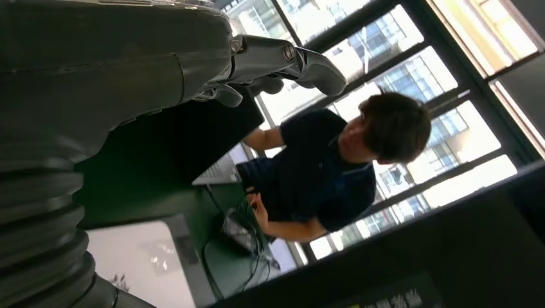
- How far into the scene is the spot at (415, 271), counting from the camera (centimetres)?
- Maybe 28.5 centimetres.
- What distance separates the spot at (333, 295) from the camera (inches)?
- Somewhere near 12.2 inches.
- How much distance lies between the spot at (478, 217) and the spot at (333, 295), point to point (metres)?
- The distance is about 0.170 metres.
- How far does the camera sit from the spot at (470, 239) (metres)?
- Depth: 0.270 metres.
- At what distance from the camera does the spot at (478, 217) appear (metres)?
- Close to 0.269 metres.
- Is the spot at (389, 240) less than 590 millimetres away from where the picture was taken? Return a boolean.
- True
